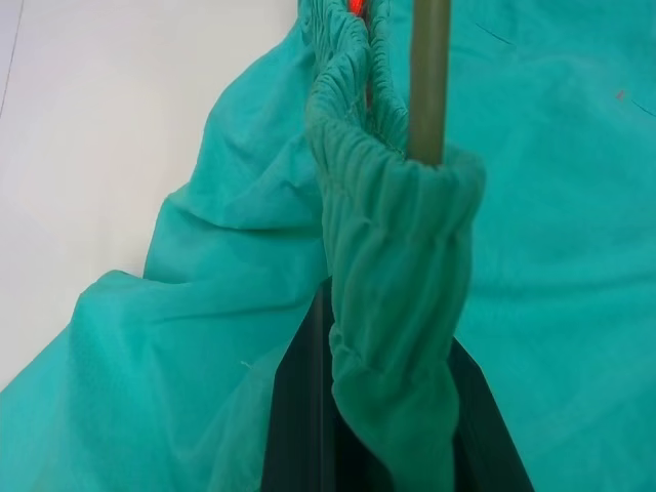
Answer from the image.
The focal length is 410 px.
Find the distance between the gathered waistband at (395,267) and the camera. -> Approximately 5.7 cm.
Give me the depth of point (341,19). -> Maybe 9.2 cm.
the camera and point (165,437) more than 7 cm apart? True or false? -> True.
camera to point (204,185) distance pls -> I'd estimate 14.9 cm.
